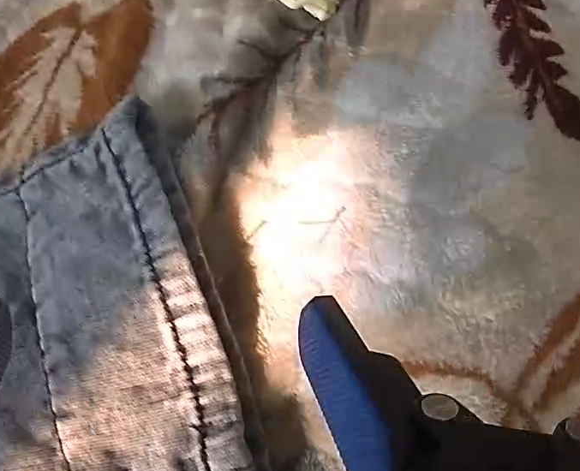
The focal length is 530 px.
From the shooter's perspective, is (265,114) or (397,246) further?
(265,114)

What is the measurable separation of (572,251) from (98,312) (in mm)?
169

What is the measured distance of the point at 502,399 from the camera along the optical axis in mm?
154

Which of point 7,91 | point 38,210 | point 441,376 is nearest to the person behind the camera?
point 441,376

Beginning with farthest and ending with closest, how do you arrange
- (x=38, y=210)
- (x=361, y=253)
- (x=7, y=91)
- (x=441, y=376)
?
(x=7, y=91) > (x=38, y=210) > (x=361, y=253) > (x=441, y=376)

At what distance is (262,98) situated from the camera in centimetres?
21.1

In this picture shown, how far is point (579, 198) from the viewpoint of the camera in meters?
0.174

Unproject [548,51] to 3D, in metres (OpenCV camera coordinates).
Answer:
(0.114, -0.070, 0.195)

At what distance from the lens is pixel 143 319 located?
0.172m

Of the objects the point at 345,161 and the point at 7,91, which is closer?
the point at 345,161

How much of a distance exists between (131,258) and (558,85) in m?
0.180

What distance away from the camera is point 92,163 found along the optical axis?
20.6 cm

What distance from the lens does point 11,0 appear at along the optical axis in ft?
0.867

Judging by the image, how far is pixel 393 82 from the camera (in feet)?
0.666

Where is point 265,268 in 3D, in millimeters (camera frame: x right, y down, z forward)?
(-9, 12, 189)

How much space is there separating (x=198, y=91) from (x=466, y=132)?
0.114 m

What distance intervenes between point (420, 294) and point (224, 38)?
142 millimetres

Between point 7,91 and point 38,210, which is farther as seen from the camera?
point 7,91

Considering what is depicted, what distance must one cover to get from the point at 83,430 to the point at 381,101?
0.160m

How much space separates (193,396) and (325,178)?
0.089 metres

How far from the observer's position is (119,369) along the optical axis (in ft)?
0.539

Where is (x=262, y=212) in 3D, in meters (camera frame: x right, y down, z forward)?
(-0.010, -0.008, 0.196)

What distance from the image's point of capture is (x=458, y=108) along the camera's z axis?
0.196m
